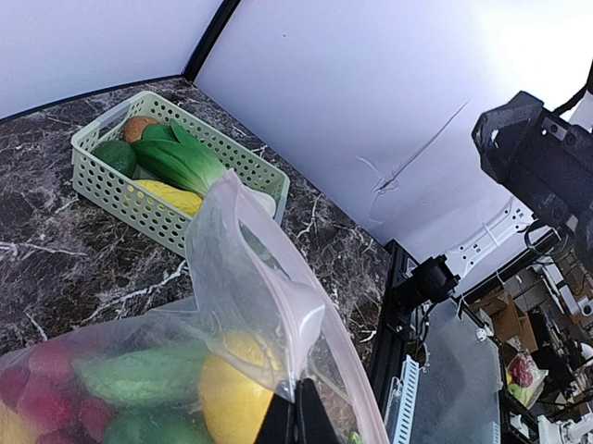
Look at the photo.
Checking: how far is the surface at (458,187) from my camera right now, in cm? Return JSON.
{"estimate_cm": 69.4}
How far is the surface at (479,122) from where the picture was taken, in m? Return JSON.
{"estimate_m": 0.136}
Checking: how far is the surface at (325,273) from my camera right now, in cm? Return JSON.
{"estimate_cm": 57.3}
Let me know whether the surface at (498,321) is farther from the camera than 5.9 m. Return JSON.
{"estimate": false}
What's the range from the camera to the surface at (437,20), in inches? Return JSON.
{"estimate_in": 21.3}
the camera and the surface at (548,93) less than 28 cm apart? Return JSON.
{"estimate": false}
